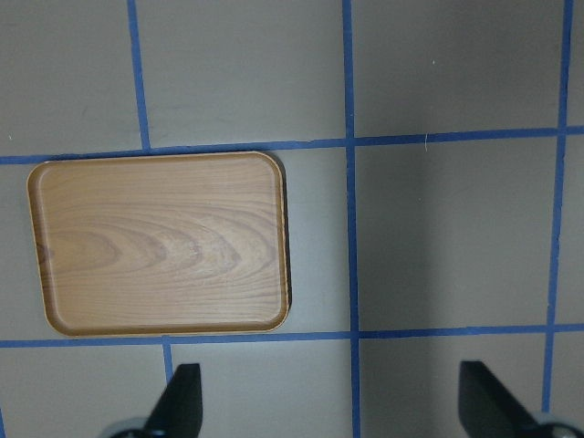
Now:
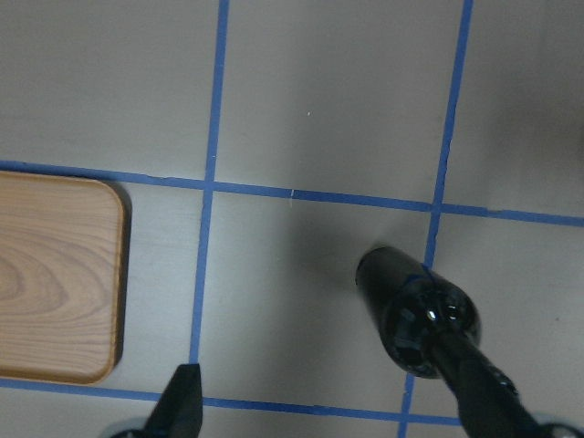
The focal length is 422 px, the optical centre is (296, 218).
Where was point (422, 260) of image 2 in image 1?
[552, 181]
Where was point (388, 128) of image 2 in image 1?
[508, 64]
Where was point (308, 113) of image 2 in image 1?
[434, 62]
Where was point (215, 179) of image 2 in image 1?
[355, 135]
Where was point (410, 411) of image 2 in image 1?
[555, 322]
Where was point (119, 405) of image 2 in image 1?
[293, 347]
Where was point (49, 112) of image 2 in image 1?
[205, 99]
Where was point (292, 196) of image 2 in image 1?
[426, 140]
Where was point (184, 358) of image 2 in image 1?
[346, 298]
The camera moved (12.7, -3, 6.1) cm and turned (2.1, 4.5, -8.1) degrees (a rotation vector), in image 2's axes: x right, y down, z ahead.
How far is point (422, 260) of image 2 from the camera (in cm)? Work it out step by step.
Same point in image 1: (552, 181)
Lens distortion: small
With the camera's turn undone = (552, 181) rotated by (-2.1, -4.5, 8.1) degrees = (510, 230)
Disparity in x = 510 - 422 = 88 px
Pixels from centre = 510 - 296 = 214 px
Depth = (focal length · move right - pixels from centre · move ahead) / disparity = (422 · 12.7 - 214 · 6.1) / 88 = (5359.4 - 1305.4) / 88 = 4054 / 88 = 46.1 cm
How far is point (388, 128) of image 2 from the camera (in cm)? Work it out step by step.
Same point in image 1: (508, 64)
Lens distortion: small
With the camera's turn undone = (508, 64) rotated by (-2.1, -4.5, 8.1) degrees = (483, 114)
Disparity in x = 483 - 388 = 95 px
Pixels from centre = 483 - 296 = 187 px
Depth = (focal length · move right - pixels from centre · move ahead) / disparity = (422 · 12.7 - 187 · 6.1) / 95 = (5359.4 - 1140.7) / 95 = 4218.7 / 95 = 44.4 cm
